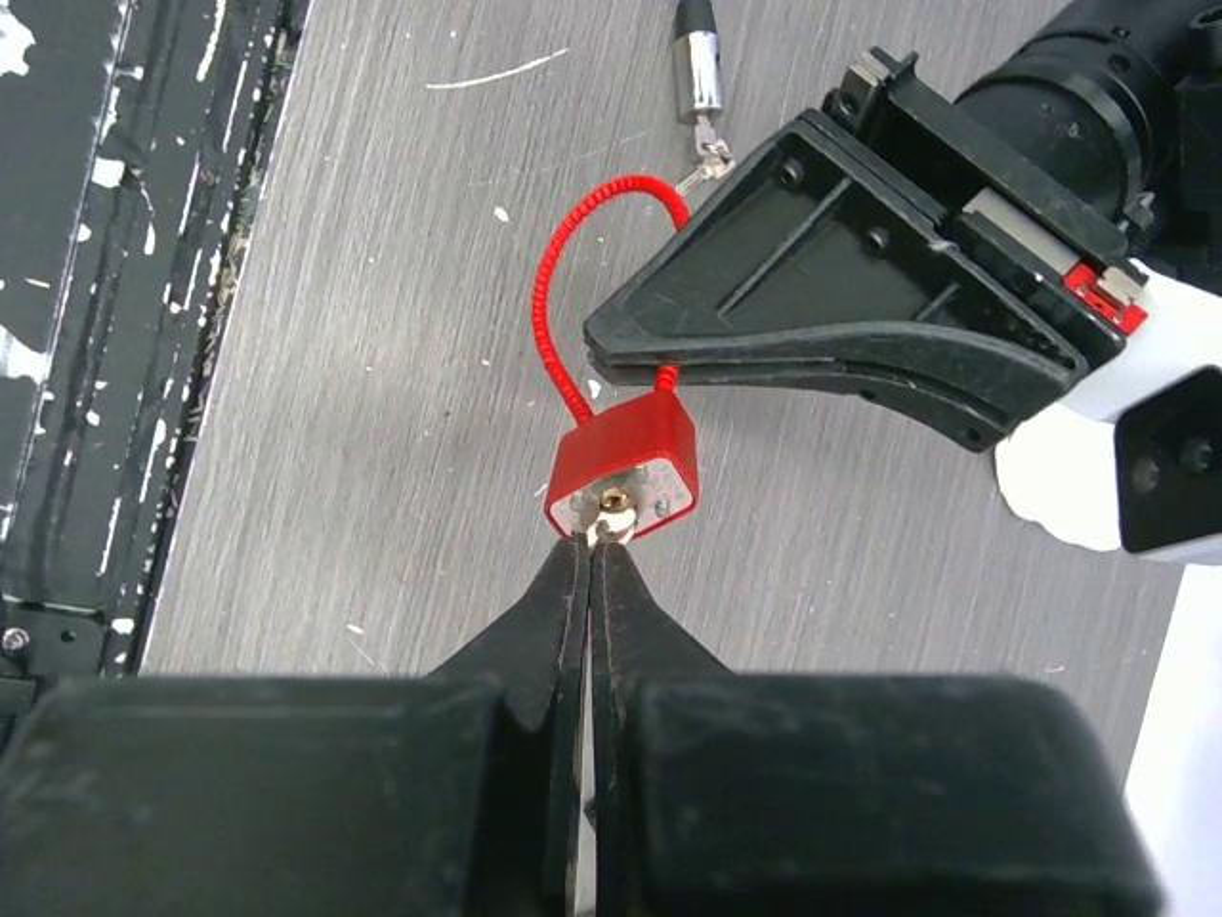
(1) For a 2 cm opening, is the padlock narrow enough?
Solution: no
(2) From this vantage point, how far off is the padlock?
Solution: 15.9 cm
